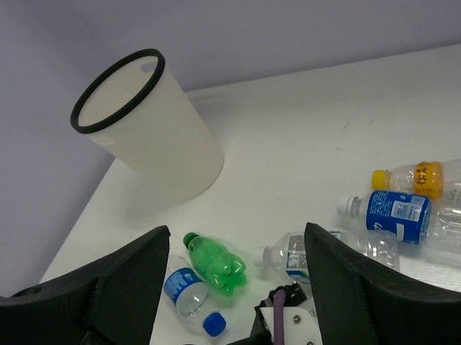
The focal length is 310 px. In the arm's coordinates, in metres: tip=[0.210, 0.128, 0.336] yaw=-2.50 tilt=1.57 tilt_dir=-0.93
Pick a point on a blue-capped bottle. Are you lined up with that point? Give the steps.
Blue-capped bottle: at (191, 300)
Spot straight below the gripper: (306, 304)
Offset right in the picture ~ -0.214 m
Offset up in the picture ~ 0.091 m
Picture right, in the arm's axes = (cos(yaw), sin(yaw)) = (cos(-2.50), sin(-2.50)) = (-0.801, -0.598)
Picture up, in the arm's axes = (-sin(yaw), cos(yaw)) = (0.598, -0.801)
Move = offset right * picture right + offset up * picture up = -0.214 * (-0.801, -0.598) + 0.091 * (0.598, -0.801) = (0.226, 0.055) m
New position = tip + move = (0.210, 0.128) + (0.226, 0.055) = (0.436, 0.183) m
Distance to move = sqrt(0.226**2 + 0.055**2) = 0.233 m
Lined up (within 0.02 m)? 0.233 >= 0.02, so no
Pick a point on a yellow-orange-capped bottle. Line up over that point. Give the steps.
Yellow-orange-capped bottle: at (428, 178)
Spot straight below the gripper: (306, 304)
Offset right in the picture ~ 0.140 m
Offset up in the picture ~ 0.189 m
Picture right, in the arm's axes = (cos(yaw), sin(yaw)) = (cos(-2.50), sin(-2.50)) = (-0.801, -0.598)
Picture up, in the arm's axes = (-sin(yaw), cos(yaw)) = (0.598, -0.801)
Move = offset right * picture right + offset up * picture up = 0.140 * (-0.801, -0.598) + 0.189 * (0.598, -0.801) = (0.001, -0.235) m
New position = tip + move = (0.210, 0.128) + (0.001, -0.235) = (0.211, -0.107) m
Distance to move = sqrt(0.001**2 + (-0.235)**2) = 0.235 m
Lined up before the move (within 0.02 m)? 0.235 >= 0.02, so no
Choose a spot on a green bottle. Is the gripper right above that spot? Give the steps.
Green bottle: at (218, 264)
Spot straight below the gripper: (306, 304)
Offset right in the picture ~ -0.160 m
Offset up in the picture ~ 0.128 m
Picture right, in the arm's axes = (cos(yaw), sin(yaw)) = (cos(-2.50), sin(-2.50)) = (-0.801, -0.598)
Picture up, in the arm's axes = (-sin(yaw), cos(yaw)) = (0.598, -0.801)
Move = offset right * picture right + offset up * picture up = -0.160 * (-0.801, -0.598) + 0.128 * (0.598, -0.801) = (0.205, -0.007) m
New position = tip + move = (0.210, 0.128) + (0.205, -0.007) = (0.415, 0.121) m
Distance to move = sqrt(0.205**2 + (-0.007)**2) = 0.205 m
Lined up (within 0.02 m)? 0.205 >= 0.02, so no
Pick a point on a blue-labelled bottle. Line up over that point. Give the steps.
Blue-labelled bottle: at (396, 217)
Spot straight below the gripper: (306, 304)
Offset right in the picture ~ 0.087 m
Offset up in the picture ~ 0.141 m
Picture right, in the arm's axes = (cos(yaw), sin(yaw)) = (cos(-2.50), sin(-2.50)) = (-0.801, -0.598)
Picture up, in the arm's axes = (-sin(yaw), cos(yaw)) = (0.598, -0.801)
Move = offset right * picture right + offset up * picture up = 0.087 * (-0.801, -0.598) + 0.141 * (0.598, -0.801) = (0.015, -0.165) m
New position = tip + move = (0.210, 0.128) + (0.015, -0.165) = (0.225, -0.037) m
Distance to move = sqrt(0.015**2 + (-0.165)**2) = 0.166 m
Lined up before the move (within 0.02 m)? 0.166 >= 0.02, so no
